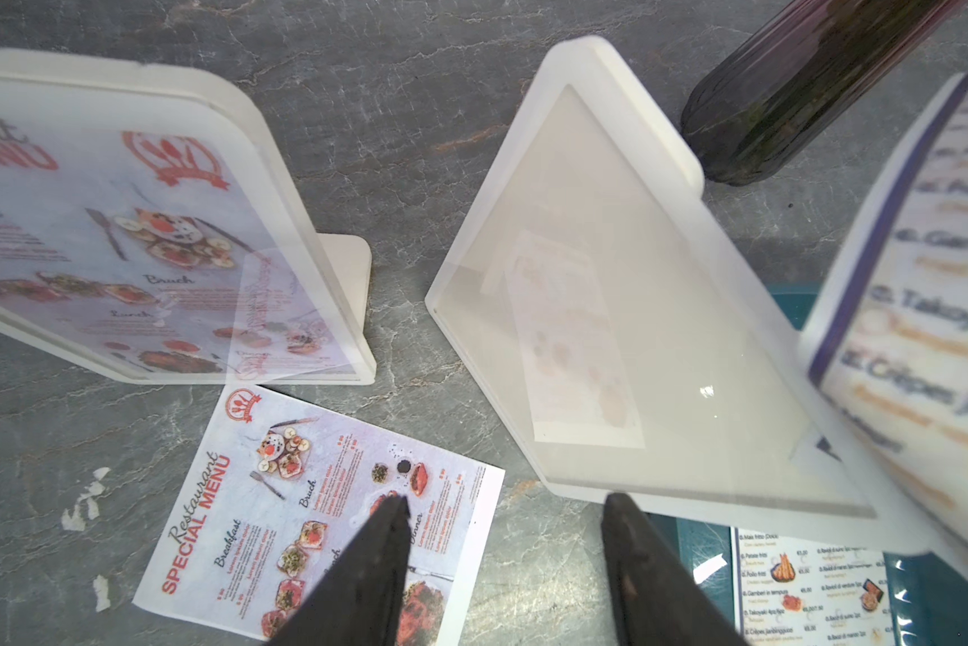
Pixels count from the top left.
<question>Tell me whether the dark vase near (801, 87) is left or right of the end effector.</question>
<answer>Right.</answer>
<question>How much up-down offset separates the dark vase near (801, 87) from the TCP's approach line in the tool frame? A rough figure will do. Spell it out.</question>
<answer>Ten centimetres up.</answer>
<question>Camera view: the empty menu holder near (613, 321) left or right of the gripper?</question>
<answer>Right.</answer>
